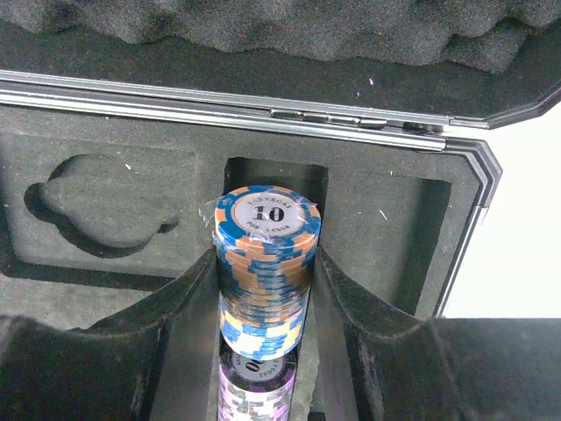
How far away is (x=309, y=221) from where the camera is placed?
0.406ft

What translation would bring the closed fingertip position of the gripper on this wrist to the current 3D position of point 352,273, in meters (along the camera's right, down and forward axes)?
(0.042, 0.012, 0.030)

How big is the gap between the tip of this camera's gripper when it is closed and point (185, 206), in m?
0.044

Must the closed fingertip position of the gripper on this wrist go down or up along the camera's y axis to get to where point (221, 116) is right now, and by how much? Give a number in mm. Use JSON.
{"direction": "up", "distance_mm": 55}

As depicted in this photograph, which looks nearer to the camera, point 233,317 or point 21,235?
point 233,317

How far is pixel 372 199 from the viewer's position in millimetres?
163

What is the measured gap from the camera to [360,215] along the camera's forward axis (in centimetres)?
16.6

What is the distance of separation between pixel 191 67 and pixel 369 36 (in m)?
0.062

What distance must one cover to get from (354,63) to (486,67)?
4.5cm

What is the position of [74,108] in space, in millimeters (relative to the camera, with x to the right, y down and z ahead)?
(-77, -39, 126)

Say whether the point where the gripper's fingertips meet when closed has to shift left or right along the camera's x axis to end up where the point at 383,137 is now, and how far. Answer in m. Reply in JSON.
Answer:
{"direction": "right", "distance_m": 0.044}

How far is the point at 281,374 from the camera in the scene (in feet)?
0.558

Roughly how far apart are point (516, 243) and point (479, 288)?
36 mm

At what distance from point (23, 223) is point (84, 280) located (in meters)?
0.038

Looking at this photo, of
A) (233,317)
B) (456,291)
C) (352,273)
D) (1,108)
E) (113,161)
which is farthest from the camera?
(456,291)

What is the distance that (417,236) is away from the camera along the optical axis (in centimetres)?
16.6

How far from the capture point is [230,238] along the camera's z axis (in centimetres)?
11.5

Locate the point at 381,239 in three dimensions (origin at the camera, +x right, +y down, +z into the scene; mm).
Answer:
(49, 13, 172)

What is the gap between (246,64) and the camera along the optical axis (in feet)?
0.396

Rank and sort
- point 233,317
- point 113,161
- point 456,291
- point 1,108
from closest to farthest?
1. point 233,317
2. point 1,108
3. point 113,161
4. point 456,291

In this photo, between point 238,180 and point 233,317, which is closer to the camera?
point 233,317

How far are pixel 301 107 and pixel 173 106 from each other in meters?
0.047

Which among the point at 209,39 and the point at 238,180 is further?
the point at 238,180

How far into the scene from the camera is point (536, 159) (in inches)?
7.28

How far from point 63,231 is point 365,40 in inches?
6.16

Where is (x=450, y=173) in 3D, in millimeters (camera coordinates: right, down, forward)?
(67, -16, 136)

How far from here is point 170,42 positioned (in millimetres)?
120
